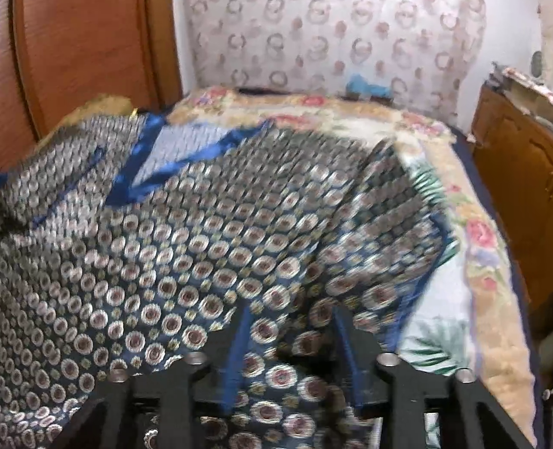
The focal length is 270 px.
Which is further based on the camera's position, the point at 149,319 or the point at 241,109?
the point at 241,109

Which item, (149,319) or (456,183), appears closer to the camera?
(149,319)

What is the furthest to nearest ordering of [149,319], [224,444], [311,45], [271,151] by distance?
1. [311,45]
2. [271,151]
3. [149,319]
4. [224,444]

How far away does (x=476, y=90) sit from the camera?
4.603 ft

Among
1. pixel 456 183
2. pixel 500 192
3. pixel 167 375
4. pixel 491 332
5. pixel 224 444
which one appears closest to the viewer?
pixel 167 375

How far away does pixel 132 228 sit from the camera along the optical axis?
227 mm

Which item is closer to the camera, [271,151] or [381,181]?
[381,181]

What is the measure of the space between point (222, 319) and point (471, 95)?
2.253 m

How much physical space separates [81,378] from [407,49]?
2.172 m

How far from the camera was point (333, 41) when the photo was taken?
5.192ft

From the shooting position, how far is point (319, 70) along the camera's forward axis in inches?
69.36

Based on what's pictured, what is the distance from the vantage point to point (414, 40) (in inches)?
53.43

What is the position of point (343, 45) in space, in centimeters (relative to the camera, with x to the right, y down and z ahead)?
(46.7, -132.9, 158.0)

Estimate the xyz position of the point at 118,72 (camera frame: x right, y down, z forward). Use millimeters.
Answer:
(-754, -725, 935)

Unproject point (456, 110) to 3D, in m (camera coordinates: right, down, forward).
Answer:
(1.370, -0.914, 1.559)

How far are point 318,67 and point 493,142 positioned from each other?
137.1 cm

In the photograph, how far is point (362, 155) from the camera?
29.9 cm

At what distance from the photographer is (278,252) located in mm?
202

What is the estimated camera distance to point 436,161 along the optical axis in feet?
2.797

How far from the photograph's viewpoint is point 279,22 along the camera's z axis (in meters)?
1.573

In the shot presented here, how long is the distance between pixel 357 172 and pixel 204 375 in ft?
0.817

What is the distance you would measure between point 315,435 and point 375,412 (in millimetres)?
77

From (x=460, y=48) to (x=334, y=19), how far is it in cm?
94.2
